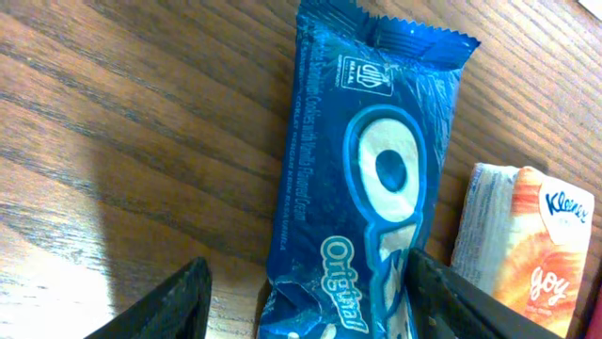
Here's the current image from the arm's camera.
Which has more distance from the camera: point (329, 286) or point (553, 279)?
Point (553, 279)
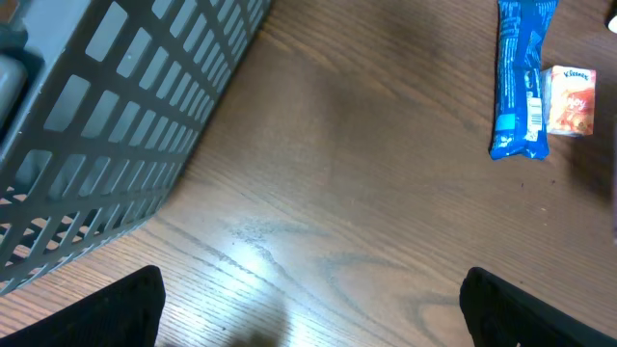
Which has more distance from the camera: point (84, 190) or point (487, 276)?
Point (84, 190)
